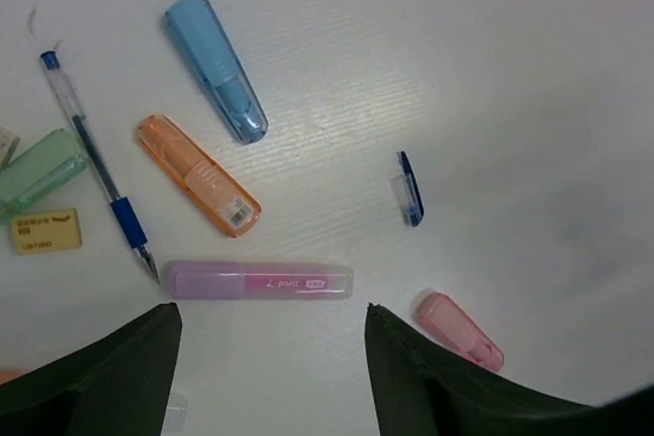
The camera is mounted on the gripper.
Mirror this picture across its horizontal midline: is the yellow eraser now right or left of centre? left
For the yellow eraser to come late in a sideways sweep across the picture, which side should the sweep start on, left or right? right
